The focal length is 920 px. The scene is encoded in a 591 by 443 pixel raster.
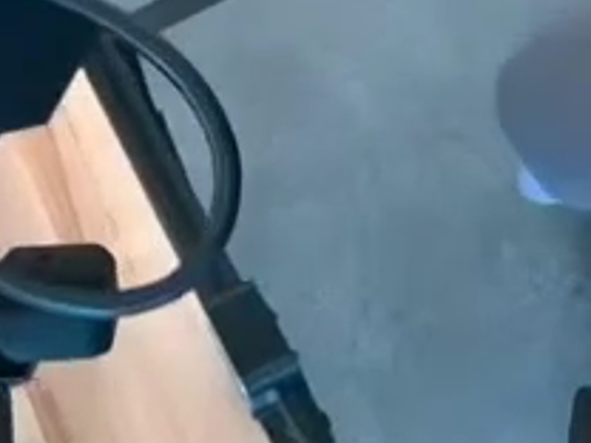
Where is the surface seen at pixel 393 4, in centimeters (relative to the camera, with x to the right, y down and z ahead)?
(16.0, -36.2, 159.1)

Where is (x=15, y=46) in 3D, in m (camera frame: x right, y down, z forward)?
(-0.073, -0.046, 0.238)

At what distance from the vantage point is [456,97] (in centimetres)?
148.8

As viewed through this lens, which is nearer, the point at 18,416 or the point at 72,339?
the point at 72,339

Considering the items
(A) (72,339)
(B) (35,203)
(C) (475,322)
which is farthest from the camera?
(C) (475,322)

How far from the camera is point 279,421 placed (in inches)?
15.56

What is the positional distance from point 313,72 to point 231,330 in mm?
1190

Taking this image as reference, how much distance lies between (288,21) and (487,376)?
2.278 feet

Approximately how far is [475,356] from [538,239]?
20.0 cm

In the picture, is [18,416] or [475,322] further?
[475,322]

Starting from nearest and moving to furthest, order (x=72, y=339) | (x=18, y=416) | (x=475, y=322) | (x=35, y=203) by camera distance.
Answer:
1. (x=72, y=339)
2. (x=18, y=416)
3. (x=35, y=203)
4. (x=475, y=322)

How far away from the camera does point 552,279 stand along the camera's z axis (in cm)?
132.8

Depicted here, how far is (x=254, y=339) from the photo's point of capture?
15.09 inches

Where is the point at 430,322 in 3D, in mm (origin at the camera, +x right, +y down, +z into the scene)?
(188, 144, 1317)

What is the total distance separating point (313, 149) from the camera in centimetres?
147.3

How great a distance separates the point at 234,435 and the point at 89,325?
0.484 feet

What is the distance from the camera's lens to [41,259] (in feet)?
1.040

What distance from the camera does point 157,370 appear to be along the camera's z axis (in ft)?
1.443

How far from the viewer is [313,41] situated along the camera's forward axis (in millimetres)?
1569

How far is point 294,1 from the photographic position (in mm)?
1613

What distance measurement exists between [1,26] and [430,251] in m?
1.170

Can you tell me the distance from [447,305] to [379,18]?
527 millimetres
